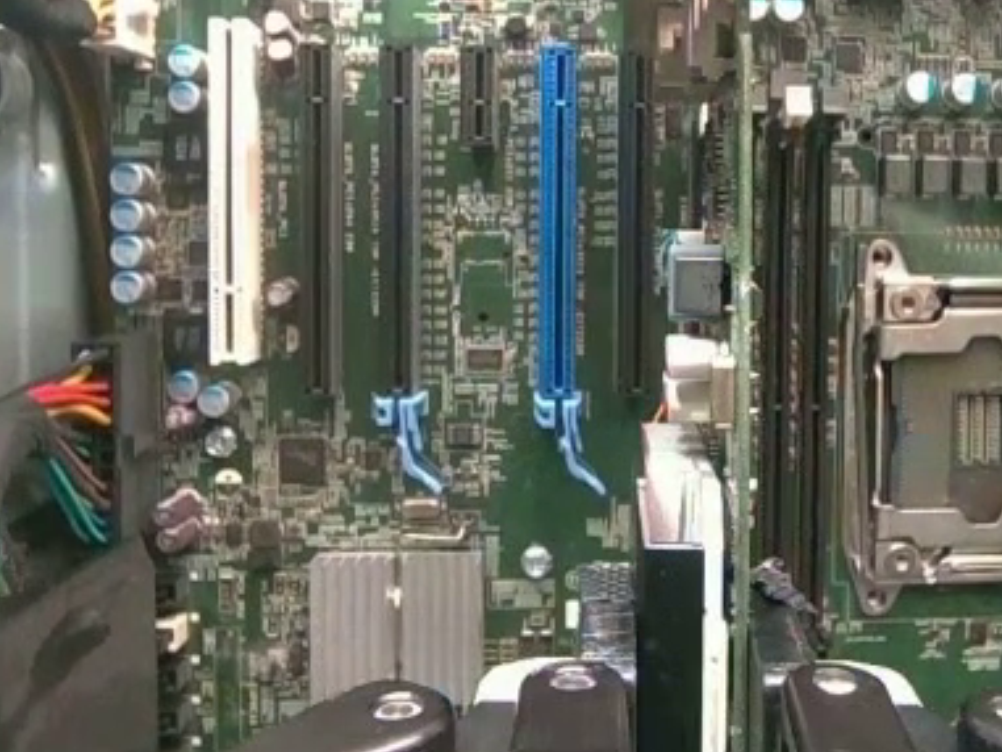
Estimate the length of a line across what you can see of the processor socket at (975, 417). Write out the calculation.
True size ~ 8.3 cm
Endpoints: (975, 280), (975, 582)
Size in the image = 582 - 280 = 302 px
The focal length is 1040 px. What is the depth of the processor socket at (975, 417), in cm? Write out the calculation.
Depth = focal length * true size / size in the image = 1040 * 8.3 / 302 = 28.6 cm
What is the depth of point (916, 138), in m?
0.28
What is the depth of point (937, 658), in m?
0.29
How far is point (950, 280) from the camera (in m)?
0.28
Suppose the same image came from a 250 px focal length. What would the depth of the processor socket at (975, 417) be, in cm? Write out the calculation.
Depth = focal length * true size / size in the image = 250 * 8.3 / 302 = 6.9 cm
